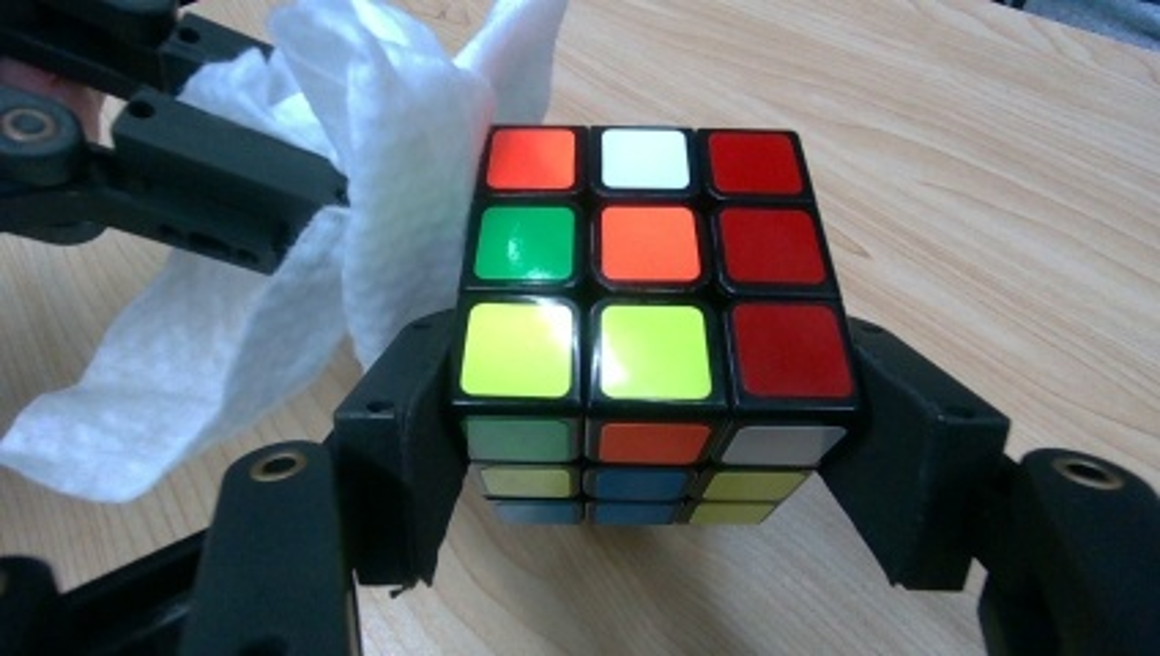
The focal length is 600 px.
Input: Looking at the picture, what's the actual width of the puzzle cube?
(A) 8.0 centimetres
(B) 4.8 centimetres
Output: B
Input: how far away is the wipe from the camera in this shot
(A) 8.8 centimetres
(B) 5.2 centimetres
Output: A
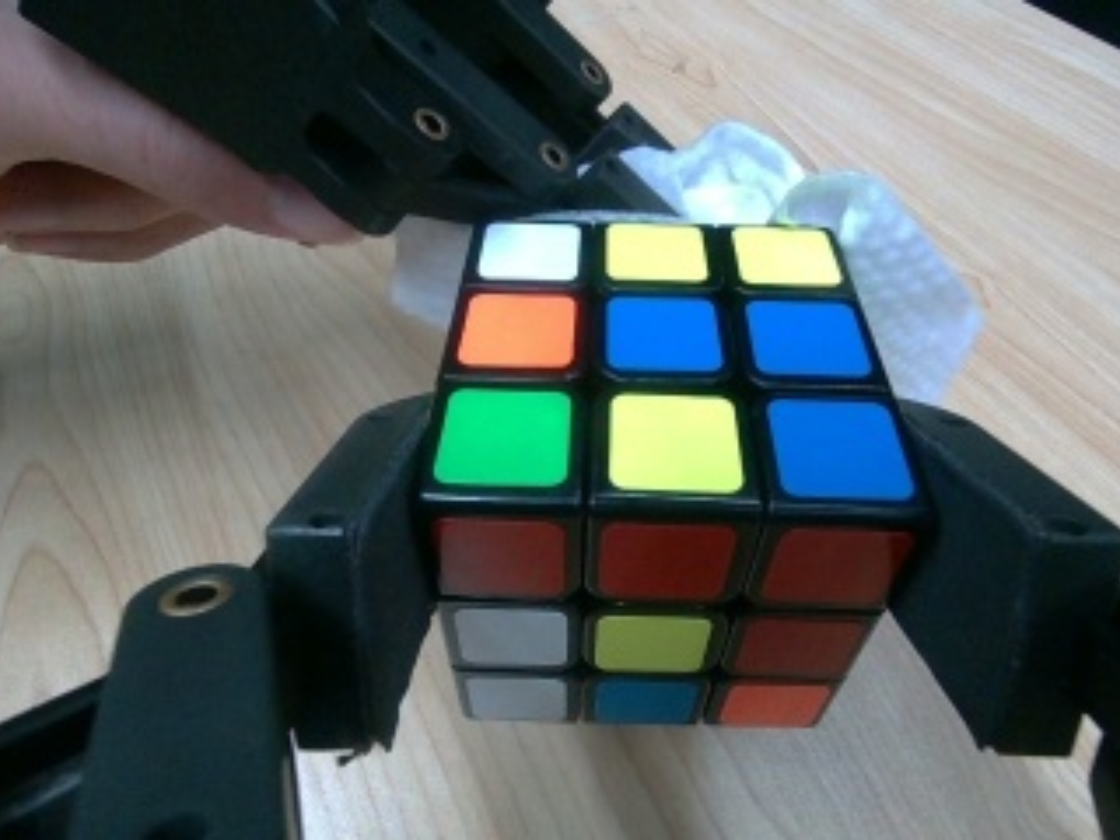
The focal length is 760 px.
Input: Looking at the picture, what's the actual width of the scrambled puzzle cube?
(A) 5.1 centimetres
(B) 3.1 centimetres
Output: A
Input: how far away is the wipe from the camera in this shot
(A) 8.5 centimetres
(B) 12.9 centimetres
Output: B
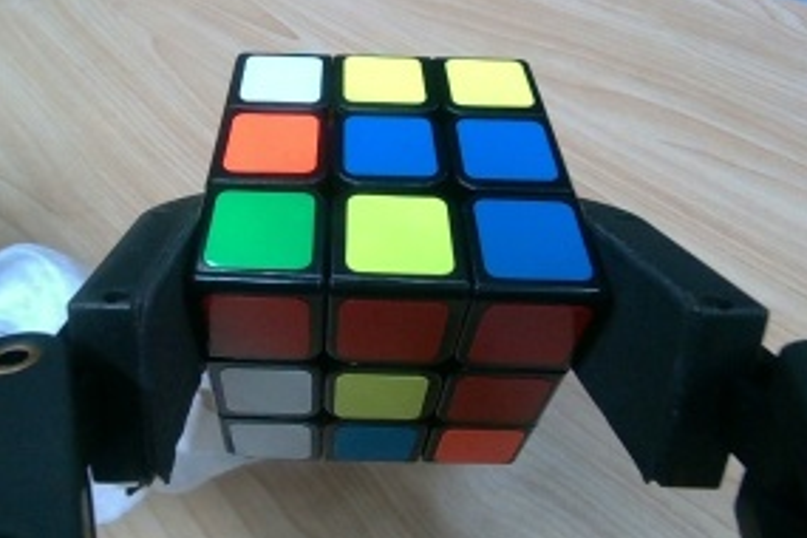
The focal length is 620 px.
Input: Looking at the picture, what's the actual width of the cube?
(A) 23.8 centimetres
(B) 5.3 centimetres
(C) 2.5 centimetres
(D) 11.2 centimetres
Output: B
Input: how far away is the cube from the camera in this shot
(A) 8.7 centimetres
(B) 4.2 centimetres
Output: A
